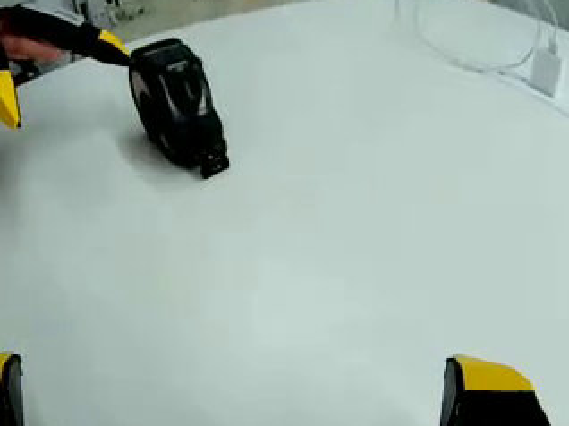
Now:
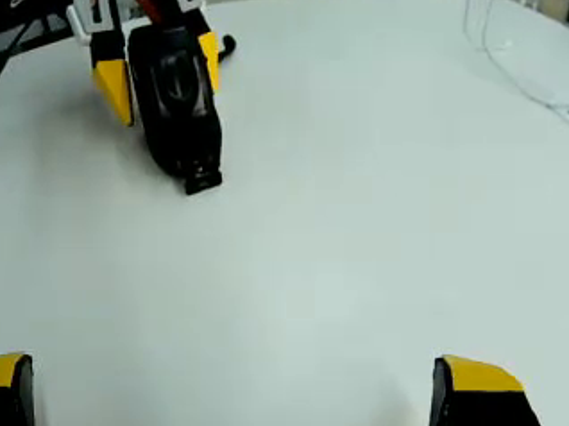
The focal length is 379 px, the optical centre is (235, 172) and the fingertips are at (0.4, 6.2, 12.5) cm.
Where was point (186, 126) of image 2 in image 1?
[193, 123]
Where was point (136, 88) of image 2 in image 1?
[145, 96]
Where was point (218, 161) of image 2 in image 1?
[225, 148]
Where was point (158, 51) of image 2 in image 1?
[164, 62]
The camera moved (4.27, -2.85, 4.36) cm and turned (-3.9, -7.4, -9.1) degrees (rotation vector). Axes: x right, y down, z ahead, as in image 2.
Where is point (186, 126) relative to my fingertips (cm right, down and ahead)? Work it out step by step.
Same point in image 1: (193, 123)
Lens distortion: small
With the camera's turn undone = (193, 123) rotated by (3.9, 7.4, 9.1) degrees = (252, 95)
Shift in x = 252 - 186 = 66 px
Pixels from centre = 252 - 235 = 17 px
Depth = (focal length * move right - pixels from centre * move ahead) / shift = (379 * 4.27 - 17 * 4.36) / 66 = (1618.33 - 74.12) / 66 = 1544.21 / 66 = 23.4 cm
Right of the camera = (x - centre x) * depth / focal length = (186 - 235) * 23.4 / 379 = -3.0 cm
Down from the camera = (y - centre y) * depth / focal length = (126 - 172) * 23.4 / 379 = -2.8 cm
From the fingertips = (right, down, depth) - fingertips = (-3.0, -2.8, 23.4) - (0.4, 6.2, 12.5) = (-3.4, -9.0, 10.9) cm
Between the fingers? no
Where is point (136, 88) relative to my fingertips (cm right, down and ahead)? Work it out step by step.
Same point in image 1: (145, 96)
Lens distortion: small
With the camera's turn undone = (145, 96) rotated by (3.9, 7.4, 9.1) degrees = (209, 61)
Shift in x = 209 - 136 = 73 px
Pixels from centre = 209 - 235 = -26 px
Depth = (focal length * move right - pixels from centre * move ahead) / shift = (379 * 4.27 - (-26) * 4.36) / 73 = (1618.33 - (-113.36)) / 73 = 1731.69 / 73 = 23.7 cm
Right of the camera ~ -6.4 cm
Down from the camera ~ -5.5 cm
From the fingertips = (right, down, depth) - fingertips = (-6.4, -5.5, 23.7) - (0.4, 6.2, 12.5) = (-6.8, -11.7, 11.2) cm
Between the fingers? no
